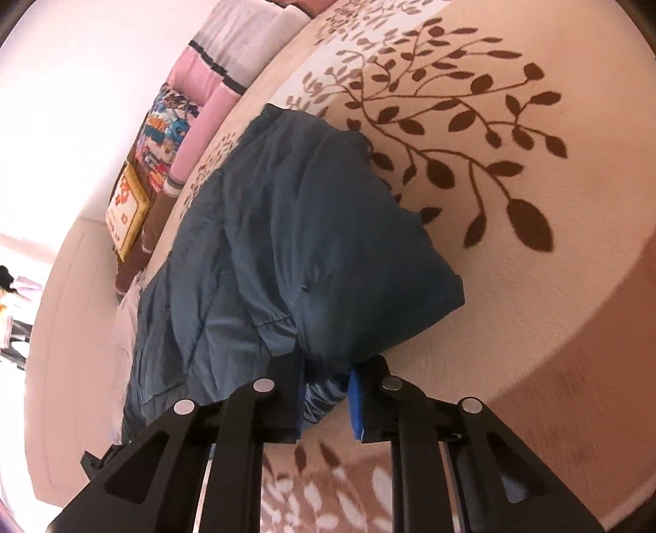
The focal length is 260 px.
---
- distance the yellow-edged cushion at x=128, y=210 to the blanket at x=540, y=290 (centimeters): 137.0
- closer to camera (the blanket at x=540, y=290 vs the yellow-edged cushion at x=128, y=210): blanket
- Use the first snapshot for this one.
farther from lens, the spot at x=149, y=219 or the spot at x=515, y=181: spot at x=149, y=219
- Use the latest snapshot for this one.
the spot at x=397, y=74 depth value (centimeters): 21.5
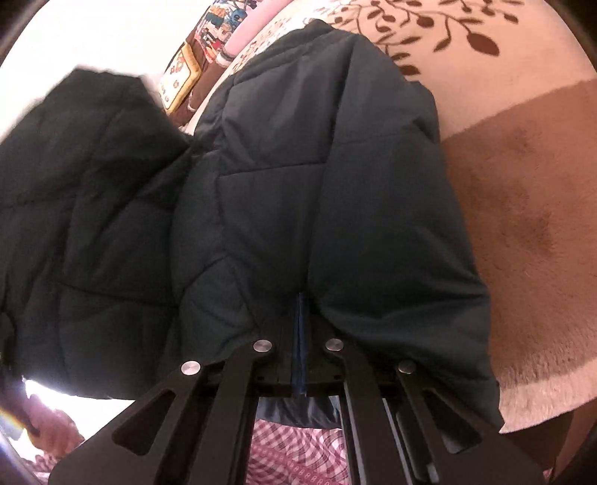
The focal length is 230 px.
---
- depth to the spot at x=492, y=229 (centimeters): 8.5
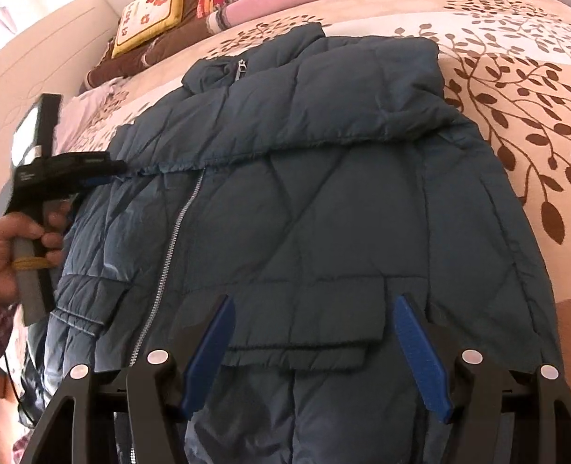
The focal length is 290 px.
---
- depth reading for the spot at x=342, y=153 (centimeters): 22.9
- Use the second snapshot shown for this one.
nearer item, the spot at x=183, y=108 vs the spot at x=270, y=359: spot at x=270, y=359
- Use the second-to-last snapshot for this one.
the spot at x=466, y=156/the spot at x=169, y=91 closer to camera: spot at x=466, y=156
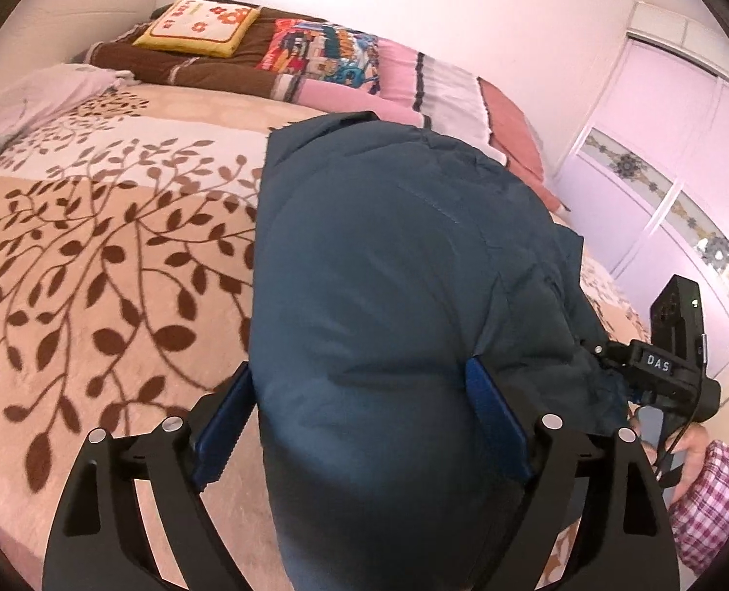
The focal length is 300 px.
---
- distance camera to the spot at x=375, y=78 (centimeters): 76.0
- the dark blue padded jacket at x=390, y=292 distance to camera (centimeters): 10.6
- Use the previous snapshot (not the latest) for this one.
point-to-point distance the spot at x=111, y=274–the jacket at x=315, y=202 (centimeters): 20.9
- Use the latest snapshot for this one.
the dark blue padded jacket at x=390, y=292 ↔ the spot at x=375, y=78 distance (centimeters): 94.6
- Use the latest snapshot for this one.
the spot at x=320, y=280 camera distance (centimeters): 10.8
